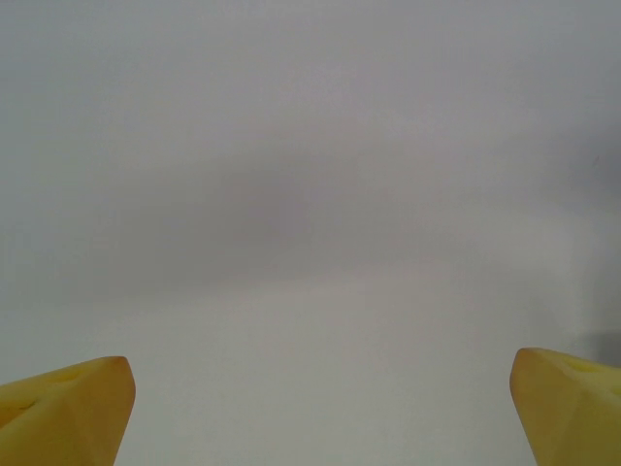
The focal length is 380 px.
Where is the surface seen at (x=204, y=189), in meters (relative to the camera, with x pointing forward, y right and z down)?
(0.302, -0.082, -0.034)

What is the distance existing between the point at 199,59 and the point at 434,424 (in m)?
0.350

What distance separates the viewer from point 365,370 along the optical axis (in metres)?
0.257

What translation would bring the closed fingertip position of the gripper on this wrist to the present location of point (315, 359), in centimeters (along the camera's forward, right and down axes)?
(16.7, 0.4, 5.2)

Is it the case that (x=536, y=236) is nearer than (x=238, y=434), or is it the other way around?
(x=238, y=434)

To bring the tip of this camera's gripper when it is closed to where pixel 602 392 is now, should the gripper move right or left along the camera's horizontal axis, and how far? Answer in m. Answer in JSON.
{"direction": "right", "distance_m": 0.051}

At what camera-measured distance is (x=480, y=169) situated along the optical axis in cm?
30.9

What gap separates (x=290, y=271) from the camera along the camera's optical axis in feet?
0.920

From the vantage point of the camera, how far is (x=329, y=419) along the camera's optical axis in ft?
0.811

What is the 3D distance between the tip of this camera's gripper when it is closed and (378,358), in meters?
0.181

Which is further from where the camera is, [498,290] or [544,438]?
[498,290]

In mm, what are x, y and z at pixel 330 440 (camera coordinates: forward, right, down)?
(243, 15, 133)

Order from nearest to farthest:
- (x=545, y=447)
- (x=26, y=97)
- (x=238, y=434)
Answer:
1. (x=545, y=447)
2. (x=238, y=434)
3. (x=26, y=97)

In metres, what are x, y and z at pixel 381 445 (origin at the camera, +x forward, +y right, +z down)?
(0.242, 0.048, 0.136)

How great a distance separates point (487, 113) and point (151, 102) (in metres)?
0.291

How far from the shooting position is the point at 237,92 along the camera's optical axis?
1.092 feet

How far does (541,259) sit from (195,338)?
260 millimetres

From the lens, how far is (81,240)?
0.944 feet

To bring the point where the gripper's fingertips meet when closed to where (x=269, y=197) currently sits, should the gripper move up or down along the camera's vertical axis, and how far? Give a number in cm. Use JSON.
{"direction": "up", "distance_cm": 6.2}

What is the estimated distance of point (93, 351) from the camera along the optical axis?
0.261m

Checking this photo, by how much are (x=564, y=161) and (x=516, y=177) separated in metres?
0.045

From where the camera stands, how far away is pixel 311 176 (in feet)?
1.005

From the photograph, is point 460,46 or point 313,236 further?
point 460,46

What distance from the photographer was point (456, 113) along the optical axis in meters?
0.327

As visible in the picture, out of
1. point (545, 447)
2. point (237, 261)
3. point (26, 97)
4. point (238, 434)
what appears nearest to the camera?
point (545, 447)

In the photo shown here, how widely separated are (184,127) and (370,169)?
6.28 inches

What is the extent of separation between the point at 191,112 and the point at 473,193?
24.4cm
